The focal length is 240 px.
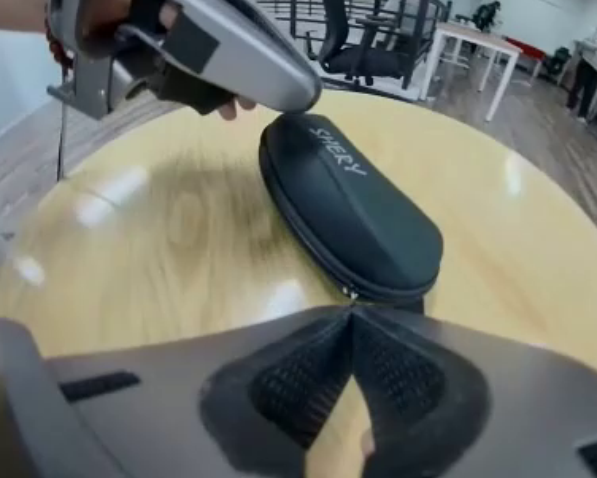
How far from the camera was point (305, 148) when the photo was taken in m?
0.152

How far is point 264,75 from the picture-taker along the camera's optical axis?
98mm

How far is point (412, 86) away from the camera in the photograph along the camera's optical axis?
1893 mm

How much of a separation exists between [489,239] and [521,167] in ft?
0.486

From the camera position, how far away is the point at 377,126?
0.260 meters

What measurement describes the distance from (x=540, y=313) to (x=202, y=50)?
264 mm

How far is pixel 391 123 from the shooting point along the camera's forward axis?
0.864 feet

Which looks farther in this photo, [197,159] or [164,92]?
[197,159]

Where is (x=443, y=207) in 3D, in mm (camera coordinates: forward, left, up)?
(184, -126, 24)

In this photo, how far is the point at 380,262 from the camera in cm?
12.7

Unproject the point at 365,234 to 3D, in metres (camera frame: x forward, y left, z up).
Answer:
(0.130, -0.037, 0.002)

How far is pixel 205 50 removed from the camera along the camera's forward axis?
8.8 cm

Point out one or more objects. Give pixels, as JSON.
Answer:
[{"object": "case", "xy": [351, 197]}]

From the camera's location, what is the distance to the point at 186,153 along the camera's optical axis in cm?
23.1

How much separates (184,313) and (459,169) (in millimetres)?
273

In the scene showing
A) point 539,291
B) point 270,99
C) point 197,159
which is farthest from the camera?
point 197,159

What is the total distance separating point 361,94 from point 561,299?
354mm
